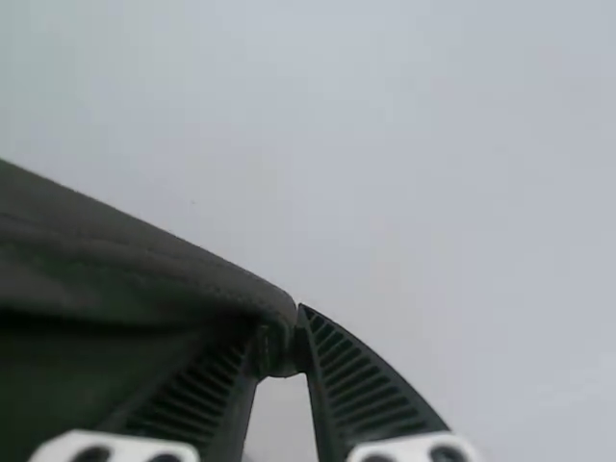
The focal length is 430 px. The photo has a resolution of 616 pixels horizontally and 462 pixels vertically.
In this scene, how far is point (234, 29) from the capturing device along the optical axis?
382mm

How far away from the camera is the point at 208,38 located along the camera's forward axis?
1.258 ft

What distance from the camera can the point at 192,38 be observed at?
0.384 m

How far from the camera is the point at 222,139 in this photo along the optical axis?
0.393m

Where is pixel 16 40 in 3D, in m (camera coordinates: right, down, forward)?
(-0.270, -0.171, 0.387)

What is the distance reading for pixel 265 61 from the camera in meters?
0.385

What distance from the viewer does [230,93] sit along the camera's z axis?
0.389 metres

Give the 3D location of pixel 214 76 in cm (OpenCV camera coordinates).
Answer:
(-9.2, -13.8, 38.7)

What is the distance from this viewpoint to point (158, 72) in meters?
0.387

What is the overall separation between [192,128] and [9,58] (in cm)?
17.6

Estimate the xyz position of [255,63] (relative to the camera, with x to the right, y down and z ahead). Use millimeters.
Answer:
(-55, -149, 385)

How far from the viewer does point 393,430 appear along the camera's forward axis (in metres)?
0.083

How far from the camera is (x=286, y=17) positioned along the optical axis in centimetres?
38.1
